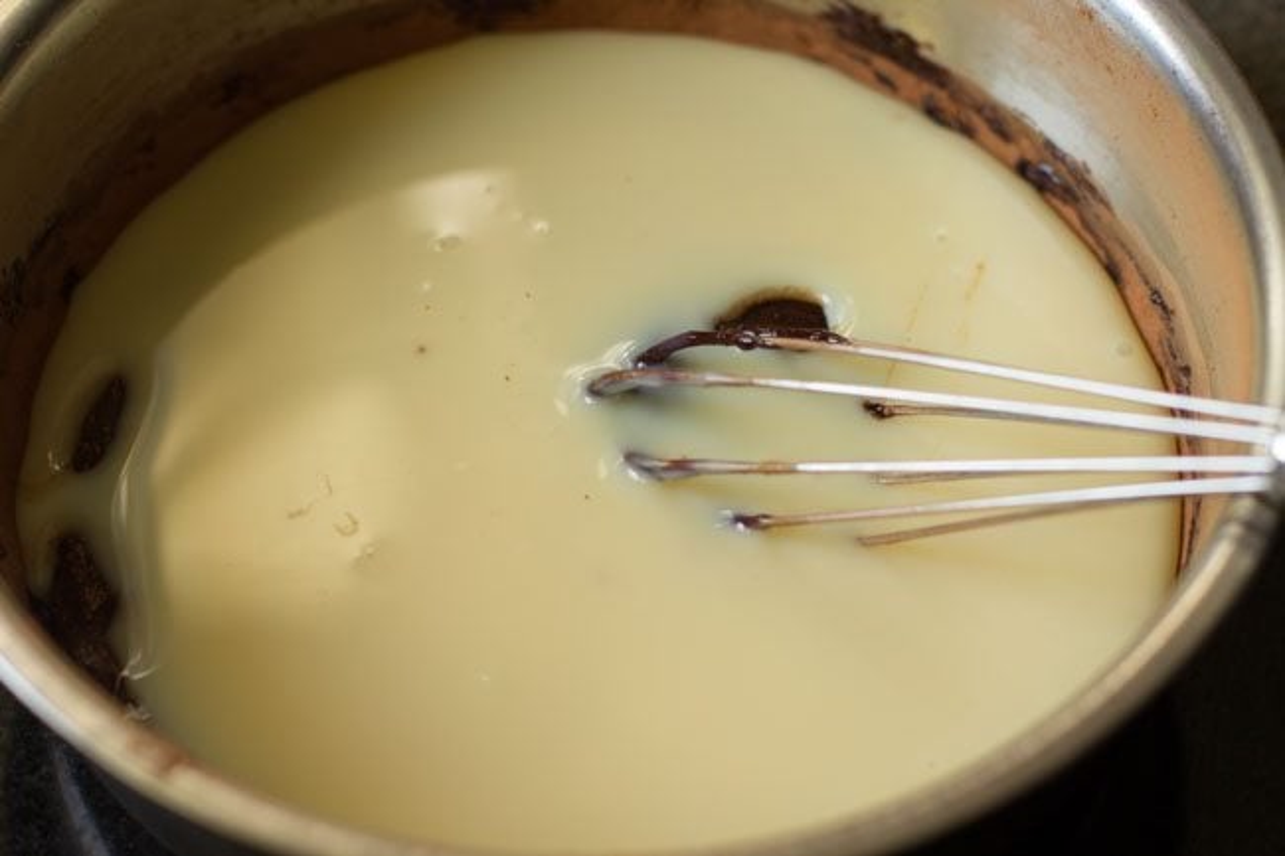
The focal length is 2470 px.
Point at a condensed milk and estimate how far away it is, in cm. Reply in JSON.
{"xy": [503, 509], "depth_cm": 38.5}
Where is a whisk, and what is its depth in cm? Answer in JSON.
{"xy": [961, 406], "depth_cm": 35.2}
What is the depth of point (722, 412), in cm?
39.4
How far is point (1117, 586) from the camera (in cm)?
37.6
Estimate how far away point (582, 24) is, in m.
0.445
